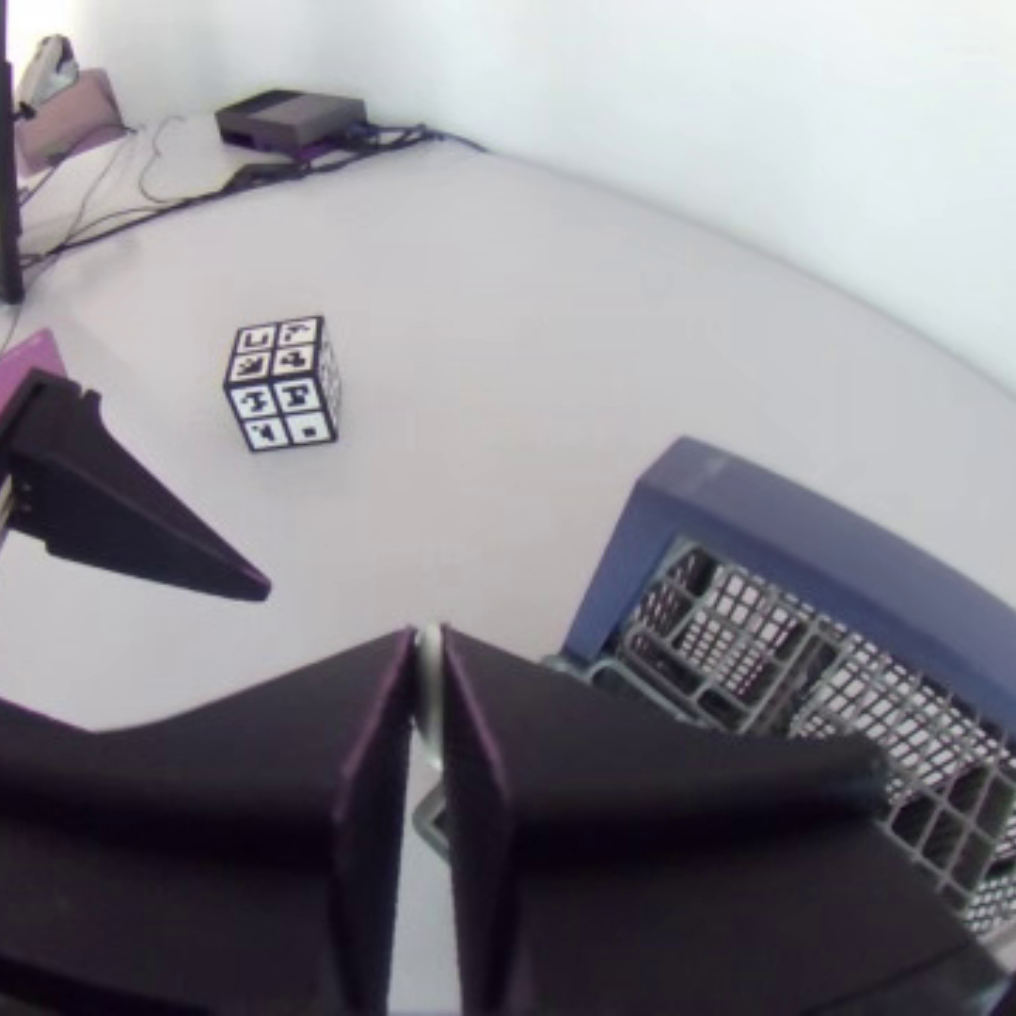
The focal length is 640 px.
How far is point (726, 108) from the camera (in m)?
0.474
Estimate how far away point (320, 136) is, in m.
0.754
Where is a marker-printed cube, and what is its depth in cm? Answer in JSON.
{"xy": [280, 382], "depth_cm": 37.6}
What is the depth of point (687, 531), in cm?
10.9
